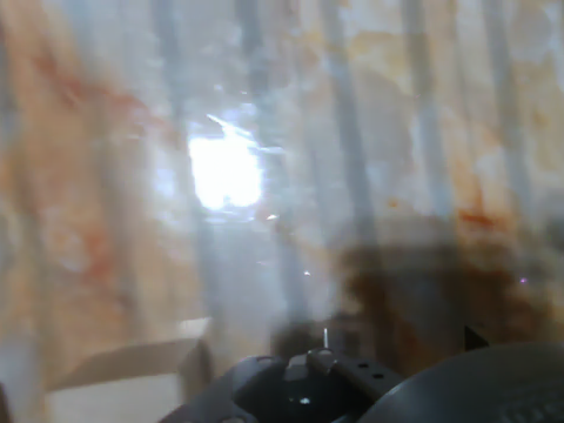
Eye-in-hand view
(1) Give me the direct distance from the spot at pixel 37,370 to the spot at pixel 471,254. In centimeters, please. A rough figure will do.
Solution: 25
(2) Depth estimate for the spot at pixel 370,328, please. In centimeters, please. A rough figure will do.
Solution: 29
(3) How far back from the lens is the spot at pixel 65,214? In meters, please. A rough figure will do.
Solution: 0.29
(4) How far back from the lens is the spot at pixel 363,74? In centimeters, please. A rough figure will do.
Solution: 29
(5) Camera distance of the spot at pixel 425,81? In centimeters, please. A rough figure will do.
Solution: 29
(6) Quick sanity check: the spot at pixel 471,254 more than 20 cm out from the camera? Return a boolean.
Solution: true
